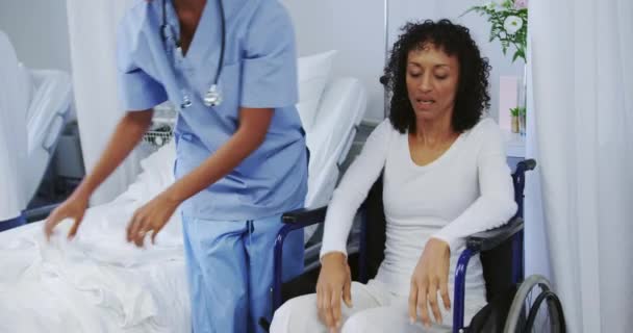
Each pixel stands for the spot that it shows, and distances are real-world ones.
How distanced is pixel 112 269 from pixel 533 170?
1.07 meters

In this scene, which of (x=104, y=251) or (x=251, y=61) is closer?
(x=251, y=61)

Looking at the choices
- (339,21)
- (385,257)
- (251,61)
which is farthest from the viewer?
(339,21)

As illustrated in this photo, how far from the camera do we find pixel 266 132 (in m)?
1.21

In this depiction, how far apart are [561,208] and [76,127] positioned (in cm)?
247

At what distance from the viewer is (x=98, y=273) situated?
1540mm

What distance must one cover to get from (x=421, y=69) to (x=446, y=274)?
0.48 metres

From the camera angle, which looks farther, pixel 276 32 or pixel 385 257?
pixel 385 257

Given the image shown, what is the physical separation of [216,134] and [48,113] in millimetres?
1776

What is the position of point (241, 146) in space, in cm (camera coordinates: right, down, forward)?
(-14, -4, 113)

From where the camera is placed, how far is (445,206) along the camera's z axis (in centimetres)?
137

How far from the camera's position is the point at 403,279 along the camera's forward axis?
4.53 feet

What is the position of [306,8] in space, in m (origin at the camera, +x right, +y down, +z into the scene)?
(-0.04, -0.66, 2.63)

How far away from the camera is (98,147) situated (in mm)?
2412

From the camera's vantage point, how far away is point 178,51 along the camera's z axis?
121cm

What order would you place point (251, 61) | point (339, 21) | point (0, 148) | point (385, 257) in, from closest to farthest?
point (251, 61), point (385, 257), point (0, 148), point (339, 21)

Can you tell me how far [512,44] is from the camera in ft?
7.14

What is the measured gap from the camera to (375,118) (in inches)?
100

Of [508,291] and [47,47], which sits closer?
[508,291]

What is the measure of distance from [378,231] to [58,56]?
212 cm

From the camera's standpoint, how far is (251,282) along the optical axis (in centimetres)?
138

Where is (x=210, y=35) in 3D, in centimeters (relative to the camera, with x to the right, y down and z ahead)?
(-20, -25, 121)

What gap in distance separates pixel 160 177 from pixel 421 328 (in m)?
1.32
